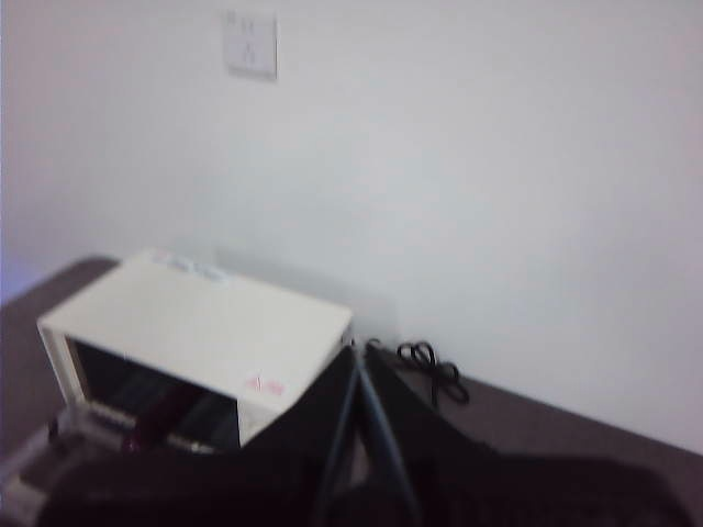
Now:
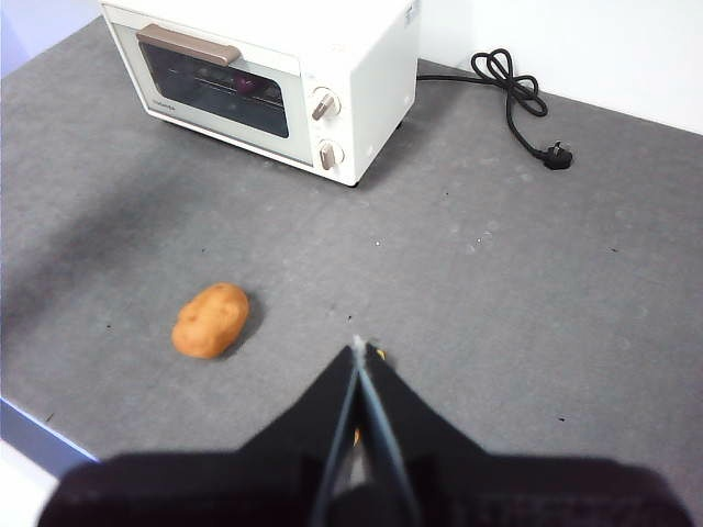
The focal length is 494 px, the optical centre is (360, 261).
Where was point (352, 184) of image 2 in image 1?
hidden
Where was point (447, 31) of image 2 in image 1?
[375, 320]
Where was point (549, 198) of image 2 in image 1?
hidden
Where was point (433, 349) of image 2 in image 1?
out of view
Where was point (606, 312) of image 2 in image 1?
out of view
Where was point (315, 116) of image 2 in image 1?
hidden
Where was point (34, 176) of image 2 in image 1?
out of view
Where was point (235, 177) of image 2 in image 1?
hidden
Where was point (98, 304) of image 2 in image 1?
out of view
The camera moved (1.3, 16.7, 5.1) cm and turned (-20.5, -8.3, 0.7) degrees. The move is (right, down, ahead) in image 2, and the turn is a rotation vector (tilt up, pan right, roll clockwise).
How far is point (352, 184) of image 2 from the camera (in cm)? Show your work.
Same point in image 1: hidden, so can't triangulate
Depth by eye ≈ 66.9 cm
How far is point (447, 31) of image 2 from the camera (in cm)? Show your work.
Same point in image 1: (375, 320)
Lens distortion: small
Without the rotation = (375, 320) rotated by (20.5, 8.3, -0.7) degrees = (449, 139)
Shift in y = 139 − 31 = 108 px
Pixels from centre = 139 − 261 = -122 px
Depth = (focal length × move down − pixels from centre × move ahead) ÷ shift = (494 × 16.7 − (-122) × 5.1) ÷ 108 = (8249.8 − (-622.2)) ÷ 108 = 8872 ÷ 108 = 82.1 cm
